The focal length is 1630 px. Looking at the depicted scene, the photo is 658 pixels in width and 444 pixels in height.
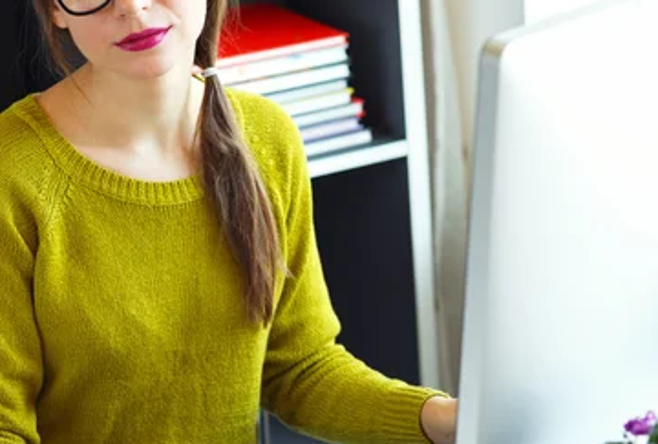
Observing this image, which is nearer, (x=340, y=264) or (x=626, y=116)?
(x=626, y=116)

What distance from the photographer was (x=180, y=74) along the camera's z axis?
1.57 metres

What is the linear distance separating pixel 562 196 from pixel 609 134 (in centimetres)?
5

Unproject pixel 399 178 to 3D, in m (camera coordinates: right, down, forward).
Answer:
(0.11, -0.07, 2.46)

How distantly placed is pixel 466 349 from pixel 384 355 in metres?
1.59

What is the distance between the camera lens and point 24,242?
1523mm

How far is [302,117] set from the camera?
236 cm

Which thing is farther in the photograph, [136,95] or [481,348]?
[136,95]

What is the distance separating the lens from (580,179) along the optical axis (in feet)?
3.40

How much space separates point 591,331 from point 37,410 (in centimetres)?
69

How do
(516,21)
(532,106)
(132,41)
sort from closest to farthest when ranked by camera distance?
(532,106), (132,41), (516,21)

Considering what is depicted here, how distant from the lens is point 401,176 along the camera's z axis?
8.03 ft

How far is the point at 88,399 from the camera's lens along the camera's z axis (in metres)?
1.58

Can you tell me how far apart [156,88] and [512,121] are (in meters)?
0.64

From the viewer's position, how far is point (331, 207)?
265cm

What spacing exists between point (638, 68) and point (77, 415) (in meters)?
0.76

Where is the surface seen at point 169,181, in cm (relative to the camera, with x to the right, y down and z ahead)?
(-16, -4, 159)

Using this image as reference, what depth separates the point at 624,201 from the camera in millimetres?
1064

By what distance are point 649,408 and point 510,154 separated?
288 millimetres

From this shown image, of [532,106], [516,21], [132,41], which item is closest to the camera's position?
[532,106]

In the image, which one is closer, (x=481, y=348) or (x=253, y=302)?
(x=481, y=348)

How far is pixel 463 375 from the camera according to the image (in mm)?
1054

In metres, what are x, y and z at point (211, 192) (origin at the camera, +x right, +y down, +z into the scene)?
(-0.12, -0.03, 1.60)
